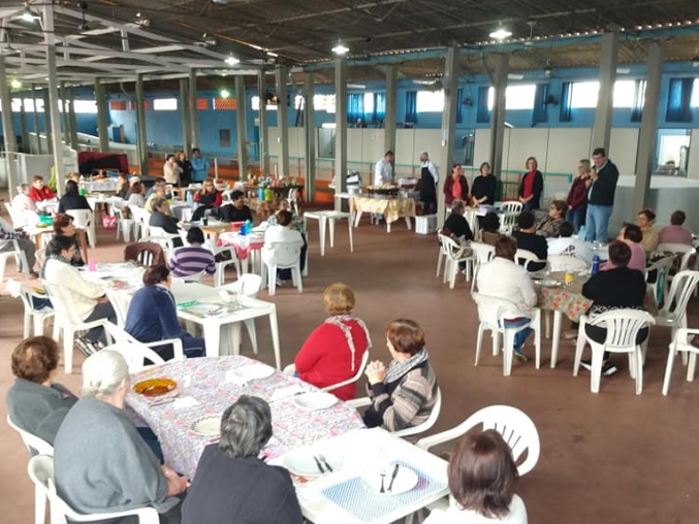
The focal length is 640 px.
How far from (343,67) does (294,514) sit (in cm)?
1289

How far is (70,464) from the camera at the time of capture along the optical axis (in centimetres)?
228

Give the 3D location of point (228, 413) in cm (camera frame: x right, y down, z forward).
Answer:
(-39, 48, 204)

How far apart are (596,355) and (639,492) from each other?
1436 millimetres

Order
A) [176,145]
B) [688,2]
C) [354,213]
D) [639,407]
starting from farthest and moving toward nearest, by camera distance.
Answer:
[176,145]
[354,213]
[688,2]
[639,407]

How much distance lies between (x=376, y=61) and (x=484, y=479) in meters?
12.7

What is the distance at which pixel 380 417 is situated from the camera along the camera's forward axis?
3.08 meters

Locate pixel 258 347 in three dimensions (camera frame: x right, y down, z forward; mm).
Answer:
(-800, 754, 5660)

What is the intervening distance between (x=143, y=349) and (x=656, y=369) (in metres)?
4.04

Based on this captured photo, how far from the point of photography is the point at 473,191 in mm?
10505

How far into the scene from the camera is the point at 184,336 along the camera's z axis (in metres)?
4.39

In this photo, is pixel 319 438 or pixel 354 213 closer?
pixel 319 438

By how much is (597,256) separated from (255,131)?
21.7m

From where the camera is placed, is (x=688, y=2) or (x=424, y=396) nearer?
(x=424, y=396)

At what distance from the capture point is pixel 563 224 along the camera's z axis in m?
6.90

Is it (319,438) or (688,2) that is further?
(688,2)

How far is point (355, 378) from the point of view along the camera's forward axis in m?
3.49

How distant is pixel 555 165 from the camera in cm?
1315

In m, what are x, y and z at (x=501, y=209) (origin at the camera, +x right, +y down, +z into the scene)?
(2.51, -0.86, 10.57)

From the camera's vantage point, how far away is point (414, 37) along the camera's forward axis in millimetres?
11580

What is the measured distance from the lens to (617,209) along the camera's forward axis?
10.8m

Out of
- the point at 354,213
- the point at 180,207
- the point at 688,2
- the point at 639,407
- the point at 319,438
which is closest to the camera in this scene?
the point at 319,438

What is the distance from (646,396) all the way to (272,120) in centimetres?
2197
